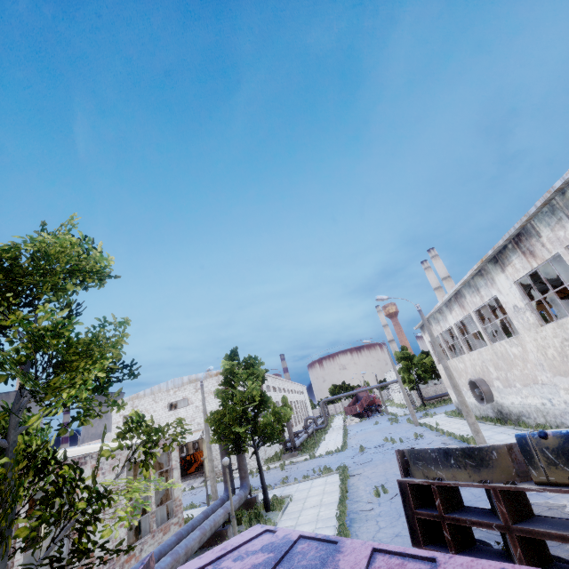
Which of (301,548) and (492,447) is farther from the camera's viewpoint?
(492,447)

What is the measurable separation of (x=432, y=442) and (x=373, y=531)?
14151 mm

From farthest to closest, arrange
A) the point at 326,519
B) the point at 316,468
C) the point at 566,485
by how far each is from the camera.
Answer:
the point at 316,468 → the point at 326,519 → the point at 566,485

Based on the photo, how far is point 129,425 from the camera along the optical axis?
17.5ft

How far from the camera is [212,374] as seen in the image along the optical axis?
3678 centimetres

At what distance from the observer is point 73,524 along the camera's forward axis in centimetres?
475

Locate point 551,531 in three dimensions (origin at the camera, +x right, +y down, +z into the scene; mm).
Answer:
(4699, 4339, 5004)

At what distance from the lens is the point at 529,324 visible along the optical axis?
51.7 ft

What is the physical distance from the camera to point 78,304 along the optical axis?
6938 millimetres

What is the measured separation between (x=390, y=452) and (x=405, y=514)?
17.2m

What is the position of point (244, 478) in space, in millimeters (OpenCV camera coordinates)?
(-2362, 11597, 16984)

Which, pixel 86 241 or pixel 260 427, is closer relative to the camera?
pixel 86 241

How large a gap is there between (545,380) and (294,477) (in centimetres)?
1695

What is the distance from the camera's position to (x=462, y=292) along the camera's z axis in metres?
21.7

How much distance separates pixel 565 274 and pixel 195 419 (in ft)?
138

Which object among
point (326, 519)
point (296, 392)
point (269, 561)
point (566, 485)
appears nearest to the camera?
point (269, 561)

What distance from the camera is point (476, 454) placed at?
637cm

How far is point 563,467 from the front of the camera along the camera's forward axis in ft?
16.8

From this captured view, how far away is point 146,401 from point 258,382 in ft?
90.0

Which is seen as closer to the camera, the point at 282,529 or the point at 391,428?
the point at 282,529

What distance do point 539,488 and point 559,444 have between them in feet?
2.89

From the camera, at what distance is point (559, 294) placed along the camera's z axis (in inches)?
1265

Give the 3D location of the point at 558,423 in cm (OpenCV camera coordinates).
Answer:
(1528, 775, 1585)
